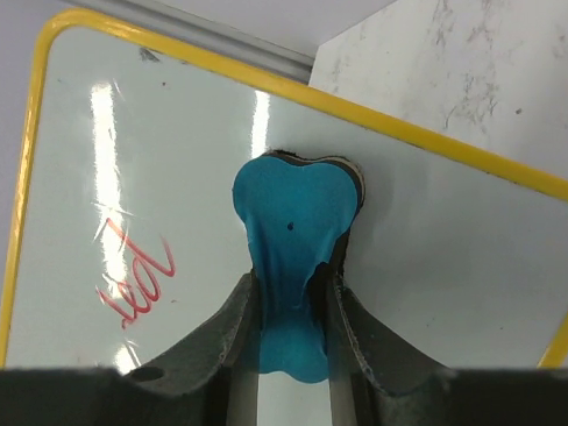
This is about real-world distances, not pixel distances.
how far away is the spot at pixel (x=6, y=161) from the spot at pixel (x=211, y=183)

~50.1cm

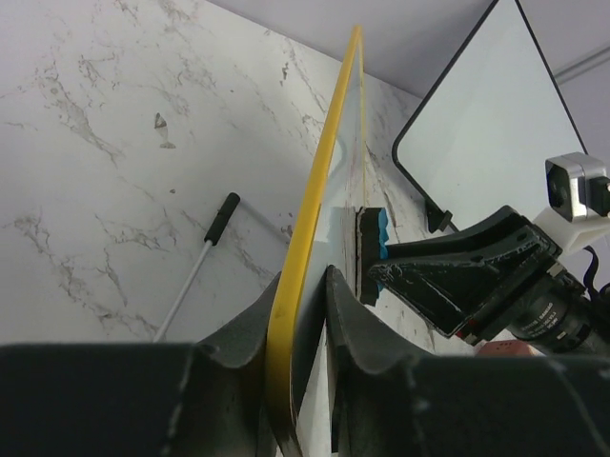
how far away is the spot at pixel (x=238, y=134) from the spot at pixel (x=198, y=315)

~17.1cm

